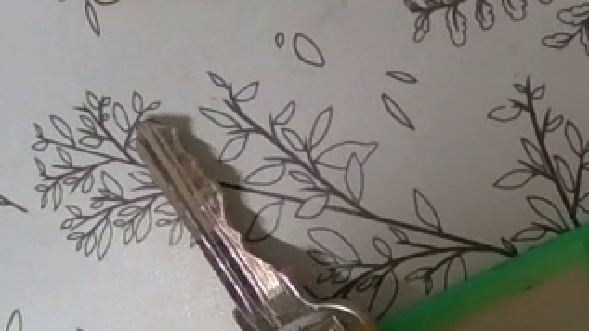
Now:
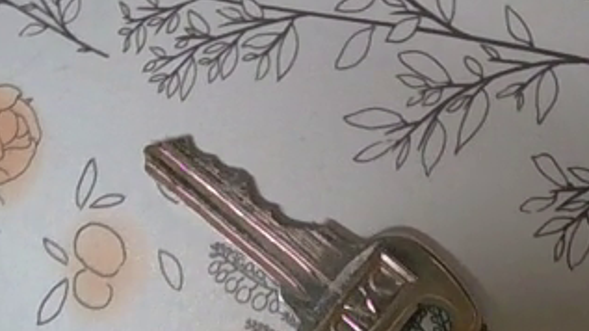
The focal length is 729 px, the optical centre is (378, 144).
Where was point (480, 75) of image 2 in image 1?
[389, 257]
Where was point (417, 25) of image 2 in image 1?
[325, 202]
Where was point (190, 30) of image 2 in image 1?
[104, 192]
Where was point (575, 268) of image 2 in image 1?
out of view
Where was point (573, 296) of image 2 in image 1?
out of view
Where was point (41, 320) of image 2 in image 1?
out of view
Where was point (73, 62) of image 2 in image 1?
out of view
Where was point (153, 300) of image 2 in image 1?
out of view
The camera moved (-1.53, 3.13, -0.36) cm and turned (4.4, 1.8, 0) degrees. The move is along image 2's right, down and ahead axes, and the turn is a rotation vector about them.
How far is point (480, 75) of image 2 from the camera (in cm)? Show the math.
In image 1: (389, 257)
Lens distortion: small
Corrected for the turn = (389, 257) rotated by (-4.4, -1.8, 0) degrees = (366, 315)
Shift in y = 315 - 75 = 240 px
Pixels from centre = 315 - 144 = 171 px
Depth = (focal length * move down - pixels from centre * move ahead) / shift = (729 * 3.13 - 171 * (-0.36)) / 240 = (2281.77 - (-61.56)) / 240 = 2343.33 / 240 = 9.8 cm
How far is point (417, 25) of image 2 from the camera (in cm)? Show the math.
In image 1: (325, 202)
Lens distortion: small
Corrected for the turn = (325, 202) rotated by (-4.4, -1.8, 0) degrees = (301, 259)
Shift in y = 259 - 25 = 234 px
Pixels from centre = 259 - 144 = 115 px
Depth = (focal length * move down - pixels from centre * move ahead) / shift = (729 * 3.13 - 115 * (-0.36)) / 234 = (2281.77 - (-41.4)) / 234 = 2323.17 / 234 = 9.9 cm
